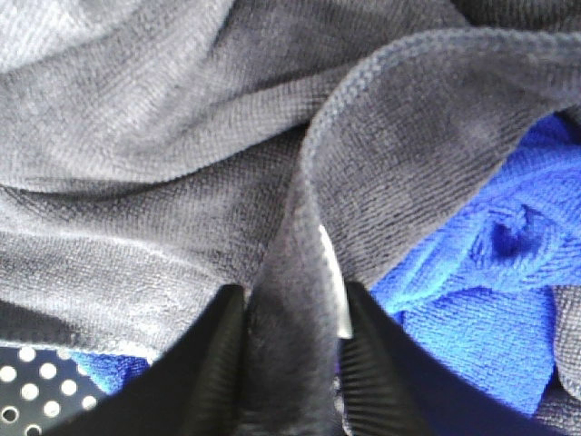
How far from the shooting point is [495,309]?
0.15 m

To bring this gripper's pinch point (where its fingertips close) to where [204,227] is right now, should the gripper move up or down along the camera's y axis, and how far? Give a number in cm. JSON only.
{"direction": "up", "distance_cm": 2.3}

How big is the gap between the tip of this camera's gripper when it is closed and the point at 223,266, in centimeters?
2.7

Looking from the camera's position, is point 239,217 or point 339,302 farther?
point 239,217

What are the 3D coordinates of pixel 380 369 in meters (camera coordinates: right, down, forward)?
(0.016, 0.030, 0.078)

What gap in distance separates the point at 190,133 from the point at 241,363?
0.06 m

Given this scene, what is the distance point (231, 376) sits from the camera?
0.10 metres

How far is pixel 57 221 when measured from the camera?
0.13 m

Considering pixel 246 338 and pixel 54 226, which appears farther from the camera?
pixel 54 226

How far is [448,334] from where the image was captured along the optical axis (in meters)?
0.15

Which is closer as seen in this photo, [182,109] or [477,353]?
[182,109]

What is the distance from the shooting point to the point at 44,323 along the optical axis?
0.16 meters

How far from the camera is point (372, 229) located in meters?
0.12

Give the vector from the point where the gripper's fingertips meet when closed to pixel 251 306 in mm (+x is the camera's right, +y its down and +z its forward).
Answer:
(-9, -5, -9)

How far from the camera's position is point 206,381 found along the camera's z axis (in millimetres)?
74

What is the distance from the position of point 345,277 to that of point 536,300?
7.0 centimetres

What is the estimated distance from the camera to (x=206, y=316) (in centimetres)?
9.7

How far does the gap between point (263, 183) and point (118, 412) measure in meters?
0.07

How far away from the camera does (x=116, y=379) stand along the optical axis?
0.18 meters

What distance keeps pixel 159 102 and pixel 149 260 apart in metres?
0.06

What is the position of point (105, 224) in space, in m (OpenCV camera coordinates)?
(-0.054, 0.008, 0.132)

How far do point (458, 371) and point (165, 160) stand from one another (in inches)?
4.82

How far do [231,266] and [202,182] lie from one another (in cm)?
2.7

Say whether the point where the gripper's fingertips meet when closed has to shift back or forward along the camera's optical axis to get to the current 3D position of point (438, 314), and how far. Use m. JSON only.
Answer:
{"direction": "forward", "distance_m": 0.033}

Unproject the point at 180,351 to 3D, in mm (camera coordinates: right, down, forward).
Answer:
(-20, 28, 83)
